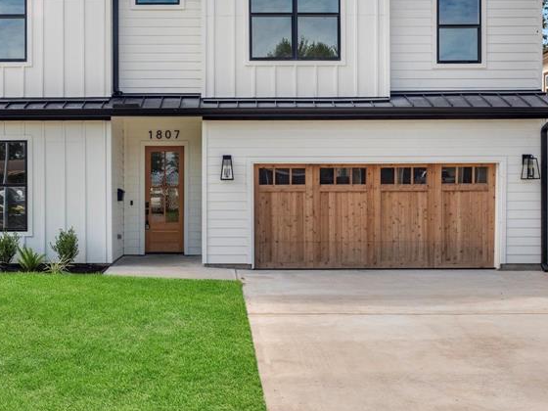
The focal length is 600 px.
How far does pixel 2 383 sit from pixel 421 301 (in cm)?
553

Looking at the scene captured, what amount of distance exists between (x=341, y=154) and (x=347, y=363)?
5907mm

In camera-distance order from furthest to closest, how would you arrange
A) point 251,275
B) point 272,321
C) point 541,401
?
point 251,275 → point 272,321 → point 541,401

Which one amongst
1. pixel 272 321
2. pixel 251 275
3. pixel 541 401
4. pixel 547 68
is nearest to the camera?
pixel 541 401

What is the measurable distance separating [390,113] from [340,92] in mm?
1045

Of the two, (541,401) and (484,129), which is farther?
(484,129)

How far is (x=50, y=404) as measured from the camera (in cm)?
418

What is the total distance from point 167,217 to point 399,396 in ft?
26.3

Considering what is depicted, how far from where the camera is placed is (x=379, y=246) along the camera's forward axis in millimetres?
11139

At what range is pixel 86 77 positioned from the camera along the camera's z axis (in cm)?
1067

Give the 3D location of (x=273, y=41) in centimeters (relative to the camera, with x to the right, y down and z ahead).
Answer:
(-3, -306, 1105)

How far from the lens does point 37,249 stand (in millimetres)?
10495

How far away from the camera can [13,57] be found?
34.7 ft

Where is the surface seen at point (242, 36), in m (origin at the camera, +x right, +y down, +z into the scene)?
(-0.60, -3.13, 10.93)

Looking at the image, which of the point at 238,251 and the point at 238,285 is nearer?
the point at 238,285

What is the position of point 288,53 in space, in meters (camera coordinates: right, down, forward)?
(0.25, -2.84, 11.09)

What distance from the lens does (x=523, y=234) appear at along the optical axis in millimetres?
11352

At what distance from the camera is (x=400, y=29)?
1153 cm

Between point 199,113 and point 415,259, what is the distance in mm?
4738

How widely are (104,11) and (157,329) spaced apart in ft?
22.4

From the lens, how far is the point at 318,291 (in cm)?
890

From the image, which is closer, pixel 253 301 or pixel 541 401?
pixel 541 401

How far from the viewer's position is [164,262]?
11.0 m
